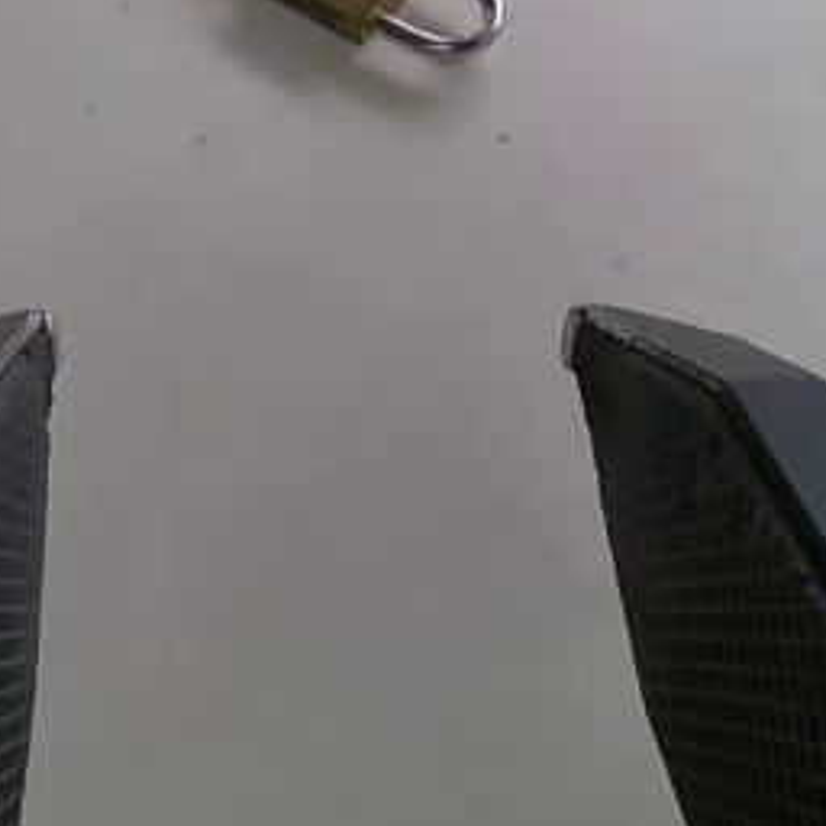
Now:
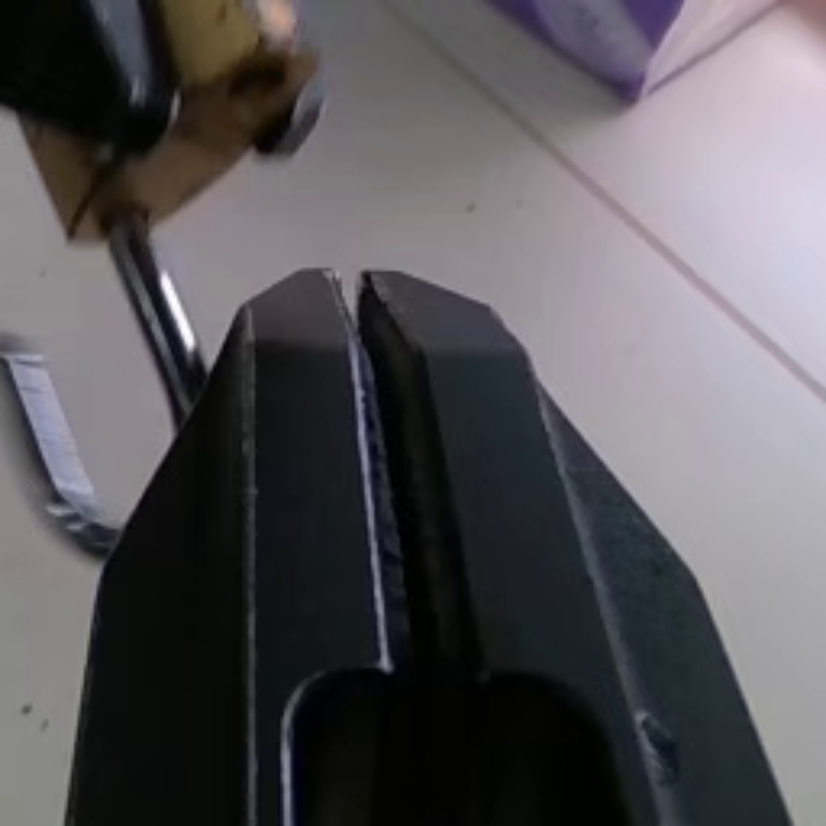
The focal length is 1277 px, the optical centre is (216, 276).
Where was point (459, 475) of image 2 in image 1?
on the gripper
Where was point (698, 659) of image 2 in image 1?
on the gripper
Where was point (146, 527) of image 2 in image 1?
on the gripper
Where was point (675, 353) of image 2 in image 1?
out of view
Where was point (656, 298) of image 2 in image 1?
out of view
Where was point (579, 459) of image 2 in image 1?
on the gripper
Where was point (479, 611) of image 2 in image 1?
on the gripper
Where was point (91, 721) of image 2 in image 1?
on the gripper
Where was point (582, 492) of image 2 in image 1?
on the gripper
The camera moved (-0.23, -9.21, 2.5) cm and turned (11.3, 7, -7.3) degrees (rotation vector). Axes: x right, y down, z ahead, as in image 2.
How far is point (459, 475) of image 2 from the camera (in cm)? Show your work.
In image 1: it moves with the camera, so can't triangulate
Estimated depth ≈ 6.8 cm
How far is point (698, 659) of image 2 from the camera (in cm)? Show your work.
In image 1: it moves with the camera, so can't triangulate
Estimated depth ≈ 6.4 cm
